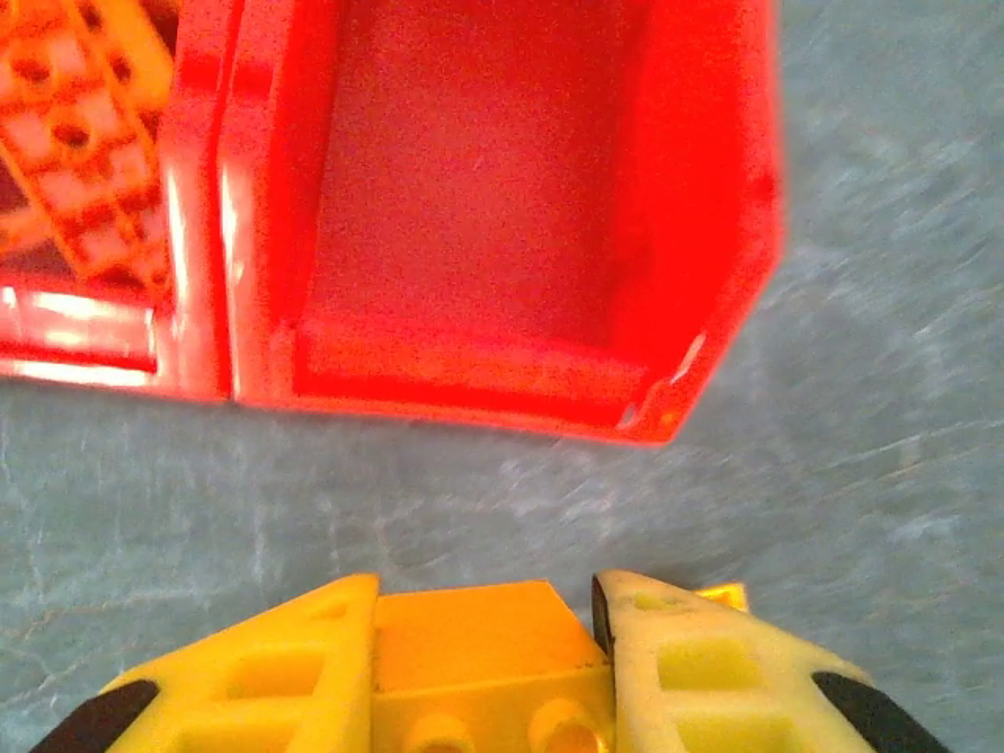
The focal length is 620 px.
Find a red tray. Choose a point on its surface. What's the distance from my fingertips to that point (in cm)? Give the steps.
Where the fingertips would meet: pixel (502, 606), depth ≈ 9.4 cm
Red tray: pixel (499, 210), depth ≈ 20.7 cm
Ahead = object depth - fingertip depth = 20.7 - 9.4 = 11.3 cm
Right of the fingertips ≈ 0.1 cm
Down from the fingertips ≈ -9.1 cm
Total distance = sqrt(ahead^2 + right^2 + down^2) = sqrt(11.3^2 + 0.1^2 + (-9.1)^2) = 14.5 cm
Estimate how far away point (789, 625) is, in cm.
21.0
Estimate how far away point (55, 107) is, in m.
0.152
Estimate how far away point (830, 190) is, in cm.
24.1
